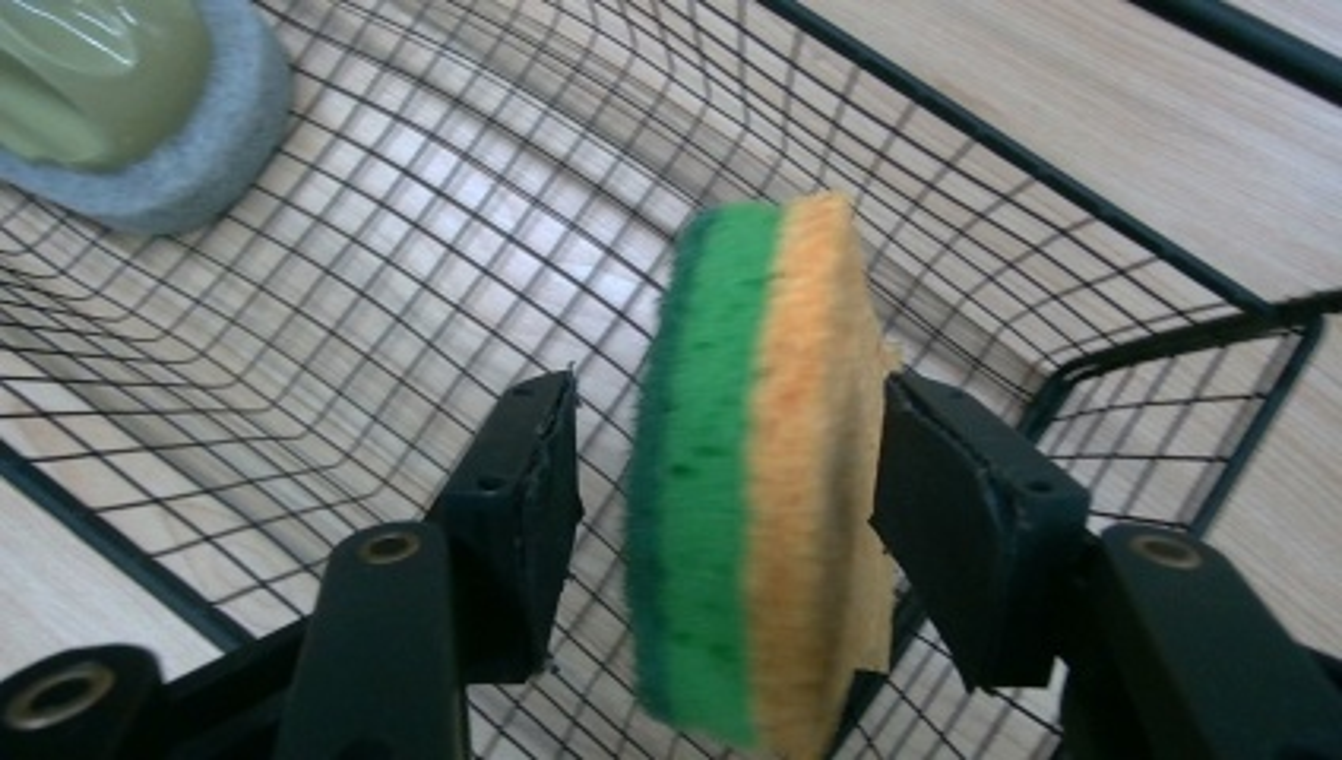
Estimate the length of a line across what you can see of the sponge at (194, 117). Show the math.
True size ≈ 7.0 cm
Opposite edges: (72, 208), (281, 54)
Size in pixels = √((281 − 72)² + (208 − 54)²) = 260 px
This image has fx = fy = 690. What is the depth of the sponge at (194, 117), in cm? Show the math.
Depth = focal length × true size / size in pixels = 690 × 7.0 / 260 = 18.6 cm
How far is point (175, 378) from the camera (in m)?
0.196
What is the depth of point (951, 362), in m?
0.188
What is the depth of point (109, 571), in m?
0.191
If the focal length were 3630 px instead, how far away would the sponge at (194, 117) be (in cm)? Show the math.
Depth = focal length × true size / size in pixels = 3630 × 7.0 / 260 = 97.7 cm
